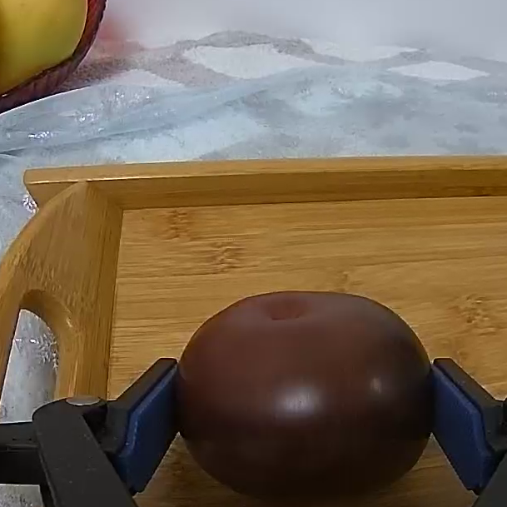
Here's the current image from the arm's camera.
> In terms of depth, which comes first from the camera: the dark brown fruit @ (x=305, y=395) or the mango @ (x=37, y=4)?
[1] the dark brown fruit
[2] the mango
[1] the dark brown fruit
> How wide should I open the fingers to get around the dark brown fruit @ (x=305, y=395)?
[1] 0.6in
[2] 0.3in
[3] 2.2in
[4] 1.1in
[3] 2.2in
